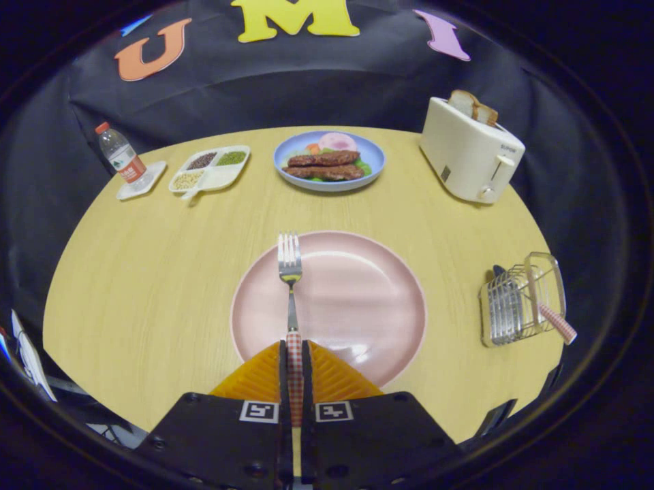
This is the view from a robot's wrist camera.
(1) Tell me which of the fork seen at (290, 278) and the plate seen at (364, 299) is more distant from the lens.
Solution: The plate
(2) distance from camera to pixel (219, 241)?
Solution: 28.3cm
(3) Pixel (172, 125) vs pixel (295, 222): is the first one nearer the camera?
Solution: No
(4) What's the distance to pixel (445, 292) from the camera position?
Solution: 24.5cm
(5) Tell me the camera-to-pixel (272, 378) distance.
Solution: 8.5cm
